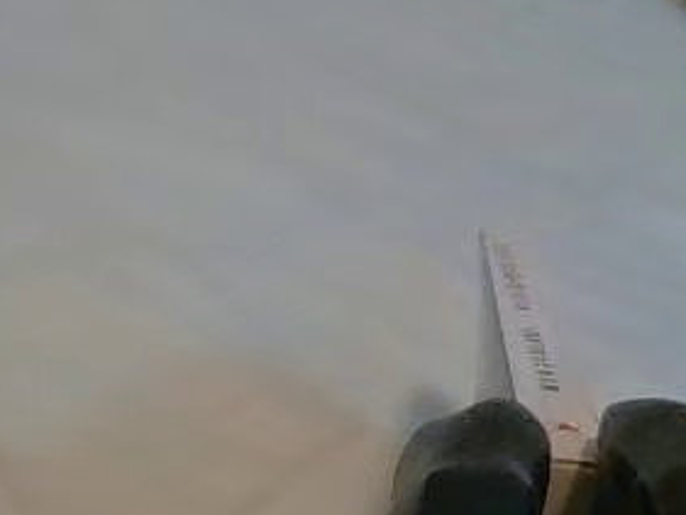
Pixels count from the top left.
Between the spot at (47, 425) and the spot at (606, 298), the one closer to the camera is the spot at (47, 425).
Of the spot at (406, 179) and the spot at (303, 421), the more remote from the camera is the spot at (406, 179).
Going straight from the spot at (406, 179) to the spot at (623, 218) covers 4.6 in.
